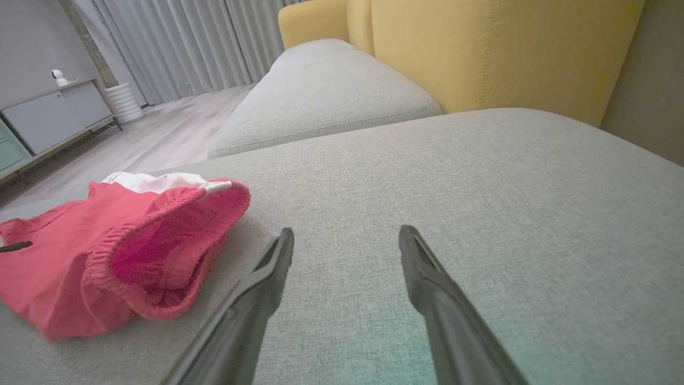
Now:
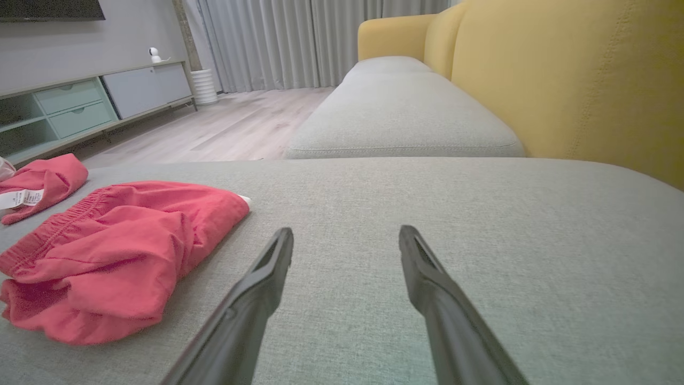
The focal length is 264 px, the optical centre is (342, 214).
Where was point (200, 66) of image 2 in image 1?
[115, 81]
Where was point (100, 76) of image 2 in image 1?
[0, 111]
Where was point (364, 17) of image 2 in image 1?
[283, 4]
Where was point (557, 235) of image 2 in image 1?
[451, 180]
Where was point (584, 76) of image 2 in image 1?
[477, 28]
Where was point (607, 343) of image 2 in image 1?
[492, 270]
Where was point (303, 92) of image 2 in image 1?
[235, 91]
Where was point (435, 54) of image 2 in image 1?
[357, 31]
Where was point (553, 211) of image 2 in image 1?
[451, 159]
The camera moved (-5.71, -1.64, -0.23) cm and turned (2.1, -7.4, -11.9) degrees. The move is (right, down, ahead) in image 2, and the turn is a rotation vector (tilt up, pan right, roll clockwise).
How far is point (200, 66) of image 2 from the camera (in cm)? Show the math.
In image 1: (115, 81)
Lens distortion: too large to triangulate
Depth by eye ≈ 301.3 cm
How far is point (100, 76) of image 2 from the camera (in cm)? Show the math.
In image 1: (0, 111)
Lens distortion: too large to triangulate
Depth by eye ≈ 180.0 cm
